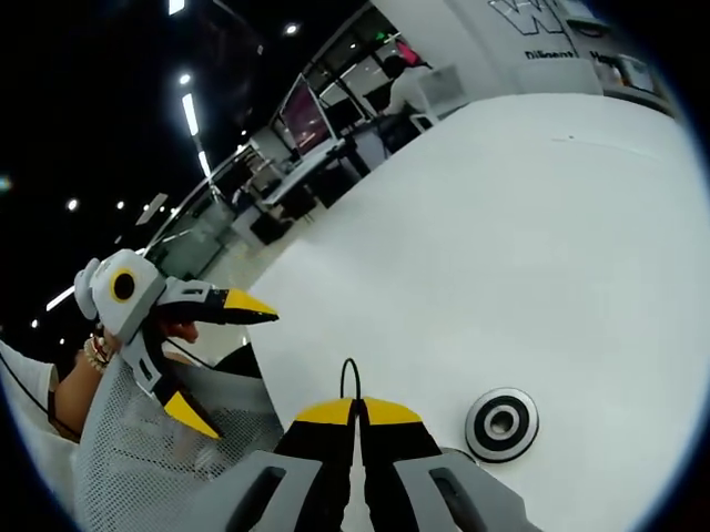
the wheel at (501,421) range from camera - 9.1 cm
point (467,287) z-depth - 18.8 cm
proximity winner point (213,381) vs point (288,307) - point (213,381)
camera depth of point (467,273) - 19.8 cm
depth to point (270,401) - 25.1 cm
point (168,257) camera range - 381.9 cm
